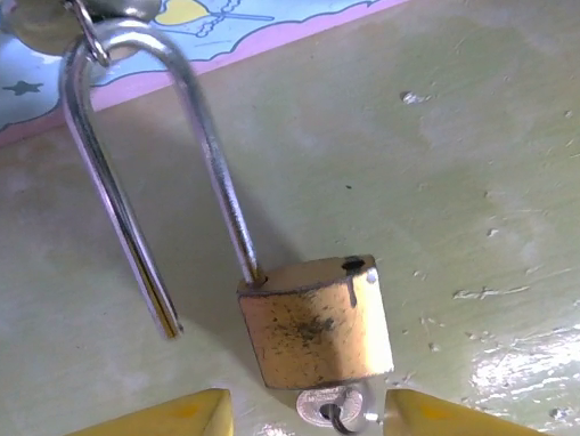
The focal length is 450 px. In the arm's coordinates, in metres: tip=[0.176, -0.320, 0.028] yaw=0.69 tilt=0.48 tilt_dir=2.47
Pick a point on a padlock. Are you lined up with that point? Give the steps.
Padlock: at (315, 333)
Spot straight below the gripper: (307, 382)
Error right in the image: about 0.002 m
Error up in the image: about 0.012 m
Image right, in the arm's axes = (cos(yaw), sin(yaw)) = (cos(0.69), sin(0.69)) = (0.771, 0.637)
Image up, in the arm's axes = (-sin(yaw), cos(yaw)) = (-0.637, 0.771)
Move = error right * image right + error up * image up = 0.002 * (0.771, 0.637) + 0.012 * (-0.637, 0.771) = (-0.006, 0.011) m
Target = tip + move = (0.176, -0.320) + (-0.006, 0.011) = (0.170, -0.309) m
Distance to move = sqrt((-0.006)^2 + 0.011^2) = 0.013 m
Lined up (within 0.02 m)? 0.013 < 0.02, so yes
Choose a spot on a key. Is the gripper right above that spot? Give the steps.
Key: at (333, 405)
Spot straight below the gripper: (307, 382)
Error right in the image: about 0.005 m
Error up in the image: about -0.011 m
Image right, in the arm's axes = (cos(yaw), sin(yaw)) = (cos(0.69), sin(0.69)) = (0.771, 0.637)
Image up, in the arm's axes = (-sin(yaw), cos(yaw)) = (-0.637, 0.771)
Move = error right * image right + error up * image up = 0.005 * (0.771, 0.637) + (-0.011) * (-0.637, 0.771) = (0.011, -0.005) m
Target = tip + move = (0.176, -0.320) + (0.011, -0.005) = (0.187, -0.325) m
Distance to move = sqrt(0.011^2 + (-0.005)^2) = 0.012 m
Lined up (within 0.02 m)? 0.012 < 0.02, so yes
